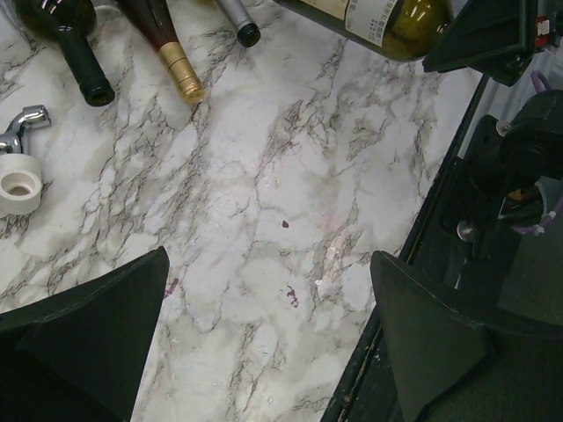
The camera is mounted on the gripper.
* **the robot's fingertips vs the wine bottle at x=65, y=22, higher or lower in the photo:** lower
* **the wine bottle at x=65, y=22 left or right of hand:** left
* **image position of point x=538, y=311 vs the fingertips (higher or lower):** lower
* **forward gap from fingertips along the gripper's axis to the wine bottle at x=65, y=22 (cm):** 29.2
